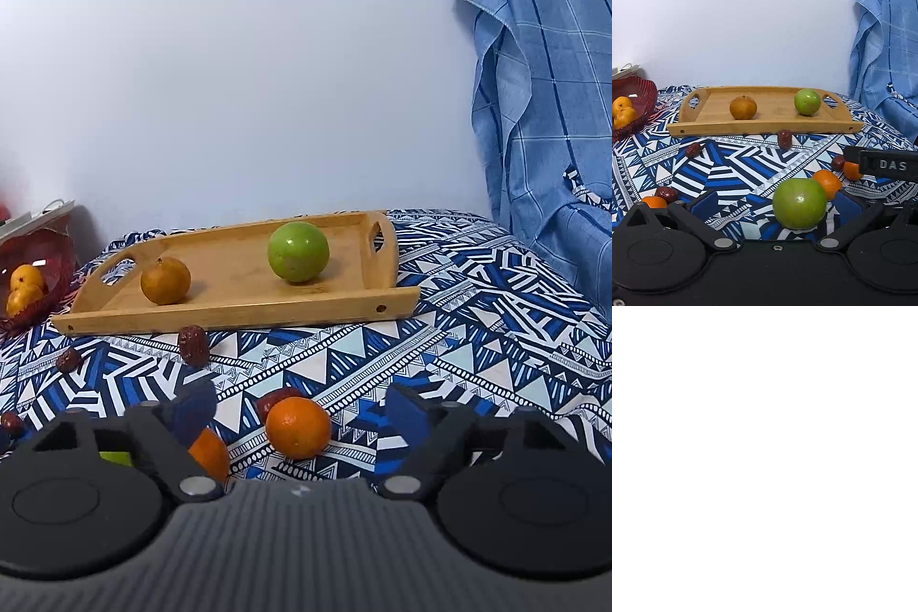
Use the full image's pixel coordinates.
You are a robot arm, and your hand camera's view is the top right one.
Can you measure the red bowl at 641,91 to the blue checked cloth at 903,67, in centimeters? 100.4 cm.
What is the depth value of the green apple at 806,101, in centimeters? 35.1 cm.
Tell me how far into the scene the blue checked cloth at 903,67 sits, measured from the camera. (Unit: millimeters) 558 mm.
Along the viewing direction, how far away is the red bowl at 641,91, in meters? 0.401 m.
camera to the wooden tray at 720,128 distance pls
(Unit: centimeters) 30.5 cm.
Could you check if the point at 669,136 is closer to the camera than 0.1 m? No.
